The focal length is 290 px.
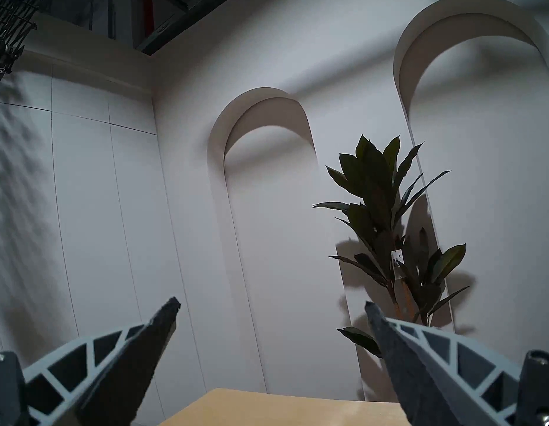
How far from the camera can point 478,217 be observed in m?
1.340

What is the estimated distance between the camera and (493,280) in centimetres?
128.2

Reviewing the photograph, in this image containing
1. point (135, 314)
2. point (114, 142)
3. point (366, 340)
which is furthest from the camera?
point (114, 142)

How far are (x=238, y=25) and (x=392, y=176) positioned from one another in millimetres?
1544

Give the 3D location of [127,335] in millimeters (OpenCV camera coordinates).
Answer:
(-49, 40, 87)

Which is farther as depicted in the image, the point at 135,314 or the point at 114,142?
the point at 114,142

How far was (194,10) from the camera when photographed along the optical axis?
83.90 inches

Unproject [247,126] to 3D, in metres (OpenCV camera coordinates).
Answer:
(-0.199, -0.628, 2.083)

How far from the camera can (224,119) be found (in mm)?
2023

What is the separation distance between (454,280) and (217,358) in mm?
1615

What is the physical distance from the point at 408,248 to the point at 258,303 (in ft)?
3.750

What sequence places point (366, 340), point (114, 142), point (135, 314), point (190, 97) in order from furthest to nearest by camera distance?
point (190, 97) > point (114, 142) > point (135, 314) > point (366, 340)

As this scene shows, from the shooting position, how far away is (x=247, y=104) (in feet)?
6.547

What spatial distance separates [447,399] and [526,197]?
1.654 metres

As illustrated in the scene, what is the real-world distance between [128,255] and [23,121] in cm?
99.1

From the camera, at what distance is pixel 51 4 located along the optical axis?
113.01 inches

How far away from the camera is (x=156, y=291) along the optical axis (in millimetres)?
1868

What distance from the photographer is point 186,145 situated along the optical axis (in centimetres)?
210.3

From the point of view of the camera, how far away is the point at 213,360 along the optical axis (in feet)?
6.390

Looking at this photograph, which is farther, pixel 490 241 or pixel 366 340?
pixel 490 241

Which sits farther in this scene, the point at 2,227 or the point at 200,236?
the point at 200,236

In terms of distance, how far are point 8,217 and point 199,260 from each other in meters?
1.164

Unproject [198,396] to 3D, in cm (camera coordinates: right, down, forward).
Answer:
(-56.0, 132.4, 188.9)
